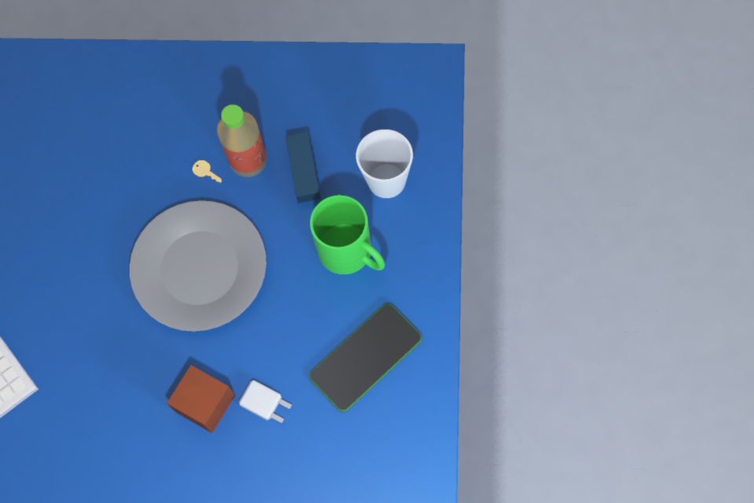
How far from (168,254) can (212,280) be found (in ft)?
0.26

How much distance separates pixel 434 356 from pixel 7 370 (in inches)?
23.51

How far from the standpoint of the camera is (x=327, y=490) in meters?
1.63

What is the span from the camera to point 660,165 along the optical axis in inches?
100.06

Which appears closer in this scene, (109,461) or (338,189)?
(109,461)

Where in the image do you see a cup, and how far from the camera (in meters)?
[385,162], 1.772 meters

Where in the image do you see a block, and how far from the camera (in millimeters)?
(302,167), 1756 millimeters

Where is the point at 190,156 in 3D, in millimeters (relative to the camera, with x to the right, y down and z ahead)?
(-278, -141, 1799)

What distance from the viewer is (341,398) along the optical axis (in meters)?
1.66

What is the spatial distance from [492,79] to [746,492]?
100.3cm

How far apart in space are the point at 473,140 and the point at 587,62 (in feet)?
1.02

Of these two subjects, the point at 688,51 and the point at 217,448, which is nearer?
the point at 217,448

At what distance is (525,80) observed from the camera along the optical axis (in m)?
2.62

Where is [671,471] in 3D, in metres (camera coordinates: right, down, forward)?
(0.570, 0.424, 2.331)

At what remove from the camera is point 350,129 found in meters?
1.80

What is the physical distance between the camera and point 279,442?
165.2 centimetres

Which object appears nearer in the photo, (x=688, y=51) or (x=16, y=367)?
(x=16, y=367)

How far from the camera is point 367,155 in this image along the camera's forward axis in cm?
172.9

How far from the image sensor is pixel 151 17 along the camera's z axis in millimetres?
2714
